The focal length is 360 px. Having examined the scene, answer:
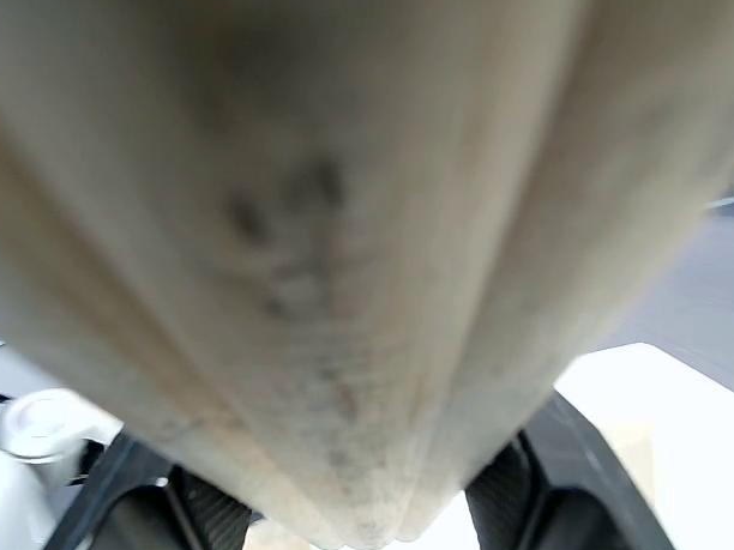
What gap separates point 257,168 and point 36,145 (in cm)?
1.9

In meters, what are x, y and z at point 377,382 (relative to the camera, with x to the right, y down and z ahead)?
(0.001, 0.014, 0.047)

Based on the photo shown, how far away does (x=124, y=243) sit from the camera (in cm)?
3.5

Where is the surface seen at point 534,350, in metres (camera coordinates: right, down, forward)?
(0.022, 0.010, 0.047)

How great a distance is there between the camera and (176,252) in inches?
1.38

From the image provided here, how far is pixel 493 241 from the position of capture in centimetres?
3.7

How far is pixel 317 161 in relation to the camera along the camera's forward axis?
0.03 m

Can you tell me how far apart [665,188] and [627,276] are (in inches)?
0.40

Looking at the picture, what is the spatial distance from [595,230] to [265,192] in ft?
0.11

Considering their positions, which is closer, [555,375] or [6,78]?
[6,78]

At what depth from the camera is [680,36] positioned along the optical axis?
0.03 metres

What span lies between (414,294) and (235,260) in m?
0.02

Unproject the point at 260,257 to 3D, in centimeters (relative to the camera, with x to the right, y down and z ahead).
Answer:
(-1.1, -0.2, 3.6)

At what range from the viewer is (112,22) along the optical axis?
0.089 ft

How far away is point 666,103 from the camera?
0.105 feet

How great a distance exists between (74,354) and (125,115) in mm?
29

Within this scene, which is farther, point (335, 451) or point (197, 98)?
point (335, 451)

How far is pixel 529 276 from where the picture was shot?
0.131 feet

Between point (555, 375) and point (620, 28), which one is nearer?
point (620, 28)

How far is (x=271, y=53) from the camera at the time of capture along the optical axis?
28mm
